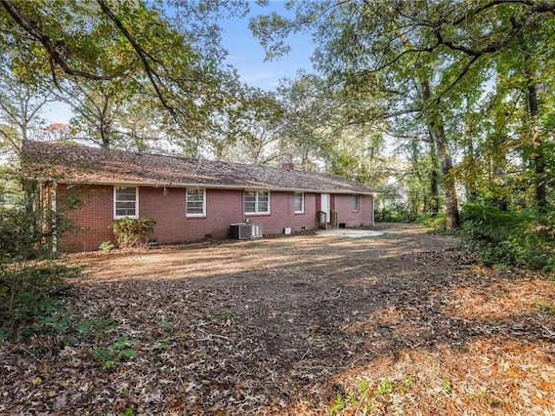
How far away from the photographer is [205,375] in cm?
274

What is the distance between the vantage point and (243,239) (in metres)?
12.6

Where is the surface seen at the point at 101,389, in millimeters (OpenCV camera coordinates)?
(-1562, 1601, 2474)

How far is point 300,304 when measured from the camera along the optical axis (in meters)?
4.57

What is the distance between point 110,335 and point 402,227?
60.7 feet

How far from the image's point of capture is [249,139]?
6.35 metres

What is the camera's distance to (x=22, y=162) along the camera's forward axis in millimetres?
4302

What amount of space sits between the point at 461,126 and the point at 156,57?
45.1 ft

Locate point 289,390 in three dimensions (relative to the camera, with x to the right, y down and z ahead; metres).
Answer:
(0.10, 1.64, 2.58)

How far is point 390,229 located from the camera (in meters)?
17.0

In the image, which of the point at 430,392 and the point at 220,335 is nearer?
the point at 430,392

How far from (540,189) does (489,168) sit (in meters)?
1.30

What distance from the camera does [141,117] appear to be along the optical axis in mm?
17157

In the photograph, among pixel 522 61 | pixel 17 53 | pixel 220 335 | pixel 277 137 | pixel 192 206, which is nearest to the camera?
pixel 220 335

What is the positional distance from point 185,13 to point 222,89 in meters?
1.49

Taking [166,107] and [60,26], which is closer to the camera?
[60,26]

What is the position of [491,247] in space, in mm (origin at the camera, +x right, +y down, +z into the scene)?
(5130, 949, 7028)

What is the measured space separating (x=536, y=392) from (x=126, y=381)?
3.59 meters

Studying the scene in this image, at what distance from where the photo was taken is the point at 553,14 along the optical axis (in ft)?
18.3

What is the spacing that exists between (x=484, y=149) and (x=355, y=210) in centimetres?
1332

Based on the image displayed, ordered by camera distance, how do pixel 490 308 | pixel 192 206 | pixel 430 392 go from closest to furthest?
pixel 430 392, pixel 490 308, pixel 192 206

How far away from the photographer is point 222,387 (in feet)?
8.52

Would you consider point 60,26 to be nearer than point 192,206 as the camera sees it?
Yes
